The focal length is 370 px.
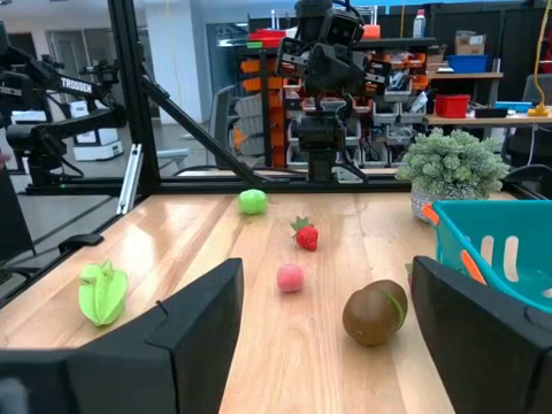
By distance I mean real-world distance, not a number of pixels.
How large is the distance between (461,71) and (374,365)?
4218mm

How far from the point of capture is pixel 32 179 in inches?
31.31

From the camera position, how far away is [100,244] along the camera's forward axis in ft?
1.854

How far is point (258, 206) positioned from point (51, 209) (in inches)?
109.46

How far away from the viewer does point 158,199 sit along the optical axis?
0.753 meters

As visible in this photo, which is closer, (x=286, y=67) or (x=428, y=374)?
(x=428, y=374)

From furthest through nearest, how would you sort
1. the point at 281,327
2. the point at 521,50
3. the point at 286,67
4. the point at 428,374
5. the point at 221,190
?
the point at 521,50 → the point at 221,190 → the point at 286,67 → the point at 281,327 → the point at 428,374

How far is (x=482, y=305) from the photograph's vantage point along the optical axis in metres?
0.071

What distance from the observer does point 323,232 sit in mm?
556

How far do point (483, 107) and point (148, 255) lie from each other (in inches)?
91.09

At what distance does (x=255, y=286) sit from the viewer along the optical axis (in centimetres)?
42.7

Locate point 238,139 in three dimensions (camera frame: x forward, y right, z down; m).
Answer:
(2.859, -0.282, -0.512)

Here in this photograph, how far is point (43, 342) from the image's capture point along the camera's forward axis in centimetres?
36.0

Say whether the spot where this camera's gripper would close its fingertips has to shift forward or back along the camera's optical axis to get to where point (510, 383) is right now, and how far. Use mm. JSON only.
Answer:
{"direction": "back", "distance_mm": 46}

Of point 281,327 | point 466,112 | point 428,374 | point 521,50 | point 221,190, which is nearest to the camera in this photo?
point 428,374

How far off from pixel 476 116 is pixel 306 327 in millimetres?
2223

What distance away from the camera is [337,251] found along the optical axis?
49.7 cm

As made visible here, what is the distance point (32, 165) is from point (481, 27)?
14.351ft

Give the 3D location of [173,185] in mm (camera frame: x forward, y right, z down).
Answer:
(780, -212, -44)

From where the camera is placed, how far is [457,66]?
12.334 ft

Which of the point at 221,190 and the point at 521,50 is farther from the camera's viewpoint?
the point at 521,50

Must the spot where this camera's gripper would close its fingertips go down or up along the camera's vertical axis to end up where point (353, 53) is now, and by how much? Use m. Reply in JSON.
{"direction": "up", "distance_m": 0.247}

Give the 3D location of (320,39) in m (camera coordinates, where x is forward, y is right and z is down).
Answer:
(0.558, 0.067, -0.251)

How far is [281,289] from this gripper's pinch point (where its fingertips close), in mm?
317

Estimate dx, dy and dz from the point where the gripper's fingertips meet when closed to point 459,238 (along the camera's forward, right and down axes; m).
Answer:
(0.203, 0.142, 0.008)

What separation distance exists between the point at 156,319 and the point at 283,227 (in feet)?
1.696

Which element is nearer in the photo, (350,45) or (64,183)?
(350,45)
